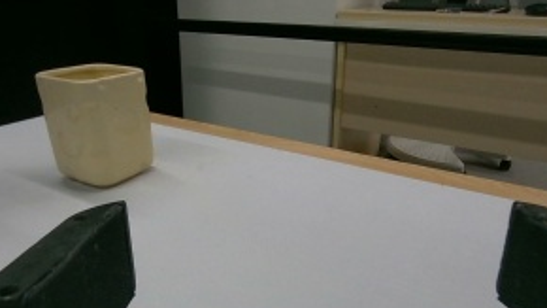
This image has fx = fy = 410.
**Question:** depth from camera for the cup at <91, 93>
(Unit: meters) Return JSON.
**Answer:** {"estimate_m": 0.369}

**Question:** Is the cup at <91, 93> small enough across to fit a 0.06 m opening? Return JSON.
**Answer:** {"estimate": false}

